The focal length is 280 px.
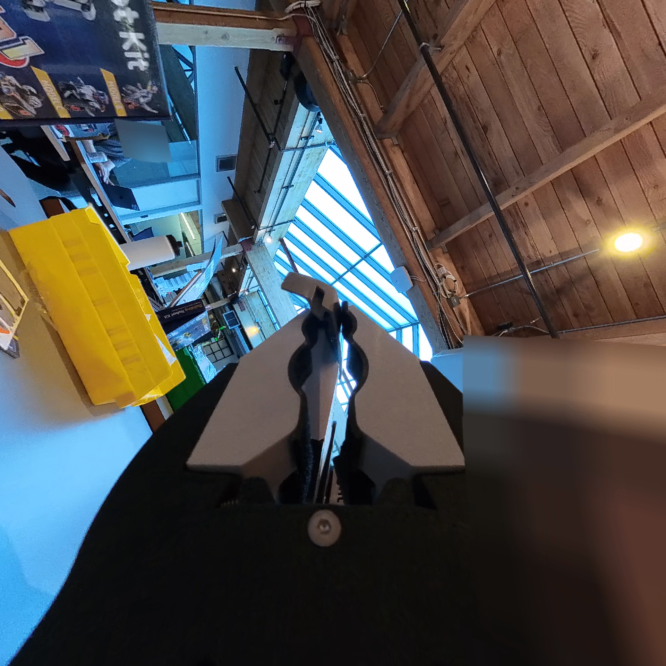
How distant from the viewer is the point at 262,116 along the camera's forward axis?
16.063 feet

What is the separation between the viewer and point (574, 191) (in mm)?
1981

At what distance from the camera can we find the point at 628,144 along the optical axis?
169.4cm

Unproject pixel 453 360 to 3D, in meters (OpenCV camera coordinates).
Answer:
(1.023, 0.232, 2.377)

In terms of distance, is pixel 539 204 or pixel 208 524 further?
pixel 539 204

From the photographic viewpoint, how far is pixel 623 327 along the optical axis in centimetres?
197.2

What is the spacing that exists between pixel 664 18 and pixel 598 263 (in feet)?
4.189

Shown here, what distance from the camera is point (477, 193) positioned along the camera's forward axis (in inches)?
100.06

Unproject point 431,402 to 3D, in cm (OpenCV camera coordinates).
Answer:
(2.8, 2.0, 8.0)

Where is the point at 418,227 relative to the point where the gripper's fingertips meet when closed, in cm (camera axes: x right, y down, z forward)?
(89.8, -109.3, 276.7)

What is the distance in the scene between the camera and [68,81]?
243 mm

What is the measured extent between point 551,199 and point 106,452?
112.78 inches

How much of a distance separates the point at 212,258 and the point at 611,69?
2513 mm

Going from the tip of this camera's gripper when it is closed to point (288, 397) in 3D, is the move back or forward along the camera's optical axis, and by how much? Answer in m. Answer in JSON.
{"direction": "back", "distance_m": 0.071}

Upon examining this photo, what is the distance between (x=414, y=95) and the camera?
2.487 m

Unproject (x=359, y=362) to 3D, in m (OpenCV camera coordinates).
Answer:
(0.009, 0.011, 0.099)

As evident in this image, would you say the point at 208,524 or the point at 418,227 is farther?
the point at 418,227

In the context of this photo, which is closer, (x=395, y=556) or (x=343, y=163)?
(x=395, y=556)

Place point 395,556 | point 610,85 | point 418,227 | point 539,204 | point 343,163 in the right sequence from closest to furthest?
point 395,556 → point 610,85 → point 539,204 → point 418,227 → point 343,163

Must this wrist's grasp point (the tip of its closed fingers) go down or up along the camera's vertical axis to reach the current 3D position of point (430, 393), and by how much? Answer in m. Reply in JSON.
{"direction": "down", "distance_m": 0.032}

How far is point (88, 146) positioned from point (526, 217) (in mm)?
3585

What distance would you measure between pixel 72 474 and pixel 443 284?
300.3cm

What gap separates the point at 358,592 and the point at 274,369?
0.201 feet

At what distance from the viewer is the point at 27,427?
9.42 inches

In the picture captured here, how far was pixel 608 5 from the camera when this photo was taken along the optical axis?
5.097 feet

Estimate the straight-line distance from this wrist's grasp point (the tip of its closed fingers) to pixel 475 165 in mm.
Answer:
2456

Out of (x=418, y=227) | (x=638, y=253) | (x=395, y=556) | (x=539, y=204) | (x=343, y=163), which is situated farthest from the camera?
(x=343, y=163)
